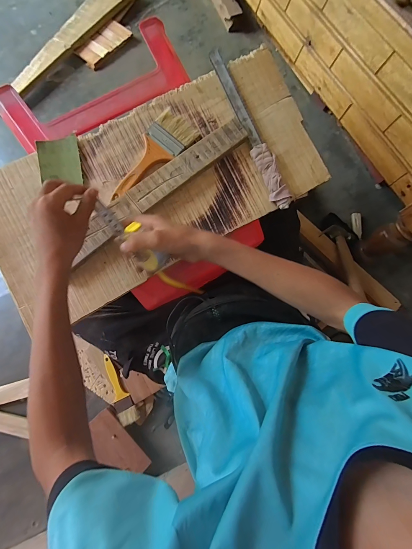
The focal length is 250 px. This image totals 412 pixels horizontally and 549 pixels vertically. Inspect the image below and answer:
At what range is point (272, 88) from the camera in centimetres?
46.8

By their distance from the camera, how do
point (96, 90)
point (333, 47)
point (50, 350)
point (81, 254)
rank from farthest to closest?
point (96, 90)
point (333, 47)
point (81, 254)
point (50, 350)

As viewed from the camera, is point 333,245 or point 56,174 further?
point 333,245

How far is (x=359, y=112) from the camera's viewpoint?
1.851 ft

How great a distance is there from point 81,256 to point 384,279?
0.735 metres

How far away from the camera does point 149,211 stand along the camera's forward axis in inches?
16.53

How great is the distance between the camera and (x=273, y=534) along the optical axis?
6.42 inches

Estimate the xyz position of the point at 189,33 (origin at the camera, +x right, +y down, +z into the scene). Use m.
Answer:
(-0.063, -0.884, 0.938)

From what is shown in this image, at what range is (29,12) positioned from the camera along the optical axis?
95.9cm

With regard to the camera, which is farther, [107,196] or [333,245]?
[333,245]

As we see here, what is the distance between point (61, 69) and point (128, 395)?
3.538ft

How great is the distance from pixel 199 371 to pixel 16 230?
1.202ft

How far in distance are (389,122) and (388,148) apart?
0.049m

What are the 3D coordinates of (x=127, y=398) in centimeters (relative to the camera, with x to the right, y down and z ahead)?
(-19.3, 30.5, 62.7)

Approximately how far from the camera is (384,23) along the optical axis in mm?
489

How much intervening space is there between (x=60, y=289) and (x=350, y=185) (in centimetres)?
80.3

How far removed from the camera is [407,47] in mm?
466

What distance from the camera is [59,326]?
0.295 metres

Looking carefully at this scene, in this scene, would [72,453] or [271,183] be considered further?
[271,183]

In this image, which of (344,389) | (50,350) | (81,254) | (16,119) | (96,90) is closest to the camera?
(344,389)

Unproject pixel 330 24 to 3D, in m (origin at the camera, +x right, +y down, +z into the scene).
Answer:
(0.274, -0.548, 0.561)

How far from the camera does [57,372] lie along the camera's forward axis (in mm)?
277

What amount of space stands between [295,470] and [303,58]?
2.719 feet
